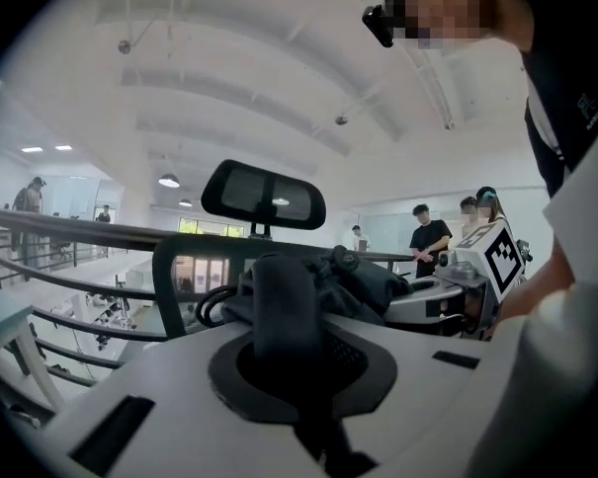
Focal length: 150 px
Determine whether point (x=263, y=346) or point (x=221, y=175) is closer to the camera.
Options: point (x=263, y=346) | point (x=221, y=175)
point (x=263, y=346)
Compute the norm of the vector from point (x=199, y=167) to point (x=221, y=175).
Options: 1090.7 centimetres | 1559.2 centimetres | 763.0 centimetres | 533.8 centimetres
533.8 centimetres
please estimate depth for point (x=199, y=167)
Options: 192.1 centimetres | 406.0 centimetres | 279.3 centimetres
406.0 centimetres
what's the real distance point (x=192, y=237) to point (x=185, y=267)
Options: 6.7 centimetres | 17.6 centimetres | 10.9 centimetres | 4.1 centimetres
6.7 centimetres
